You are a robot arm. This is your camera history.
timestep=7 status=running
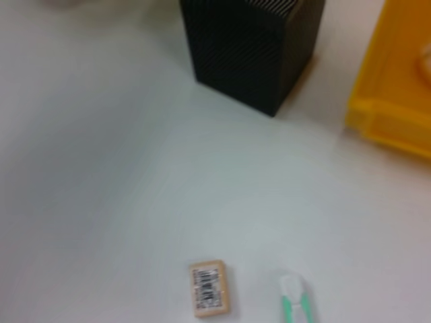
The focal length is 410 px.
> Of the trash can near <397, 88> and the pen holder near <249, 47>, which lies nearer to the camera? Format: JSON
{"estimate": "pen holder"}
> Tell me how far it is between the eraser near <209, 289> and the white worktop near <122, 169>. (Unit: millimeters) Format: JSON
{"estimate_mm": 110}
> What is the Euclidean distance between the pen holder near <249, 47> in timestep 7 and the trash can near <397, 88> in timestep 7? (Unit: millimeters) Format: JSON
{"estimate_mm": 134}
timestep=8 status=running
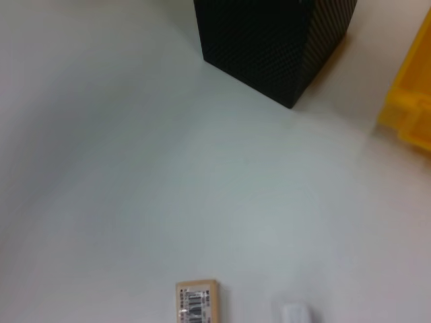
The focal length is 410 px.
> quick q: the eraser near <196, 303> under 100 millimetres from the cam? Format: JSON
{"estimate": false}
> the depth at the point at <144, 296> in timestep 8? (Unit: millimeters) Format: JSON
{"estimate_mm": 230}
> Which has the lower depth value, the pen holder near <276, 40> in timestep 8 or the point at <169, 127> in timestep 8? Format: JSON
{"estimate": "pen holder near <276, 40> in timestep 8"}
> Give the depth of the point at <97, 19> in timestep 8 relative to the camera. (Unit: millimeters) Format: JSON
{"estimate_mm": 299}
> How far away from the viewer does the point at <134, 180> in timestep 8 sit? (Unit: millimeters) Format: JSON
{"estimate_mm": 254}
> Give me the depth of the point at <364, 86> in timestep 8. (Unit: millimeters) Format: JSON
{"estimate_mm": 266}
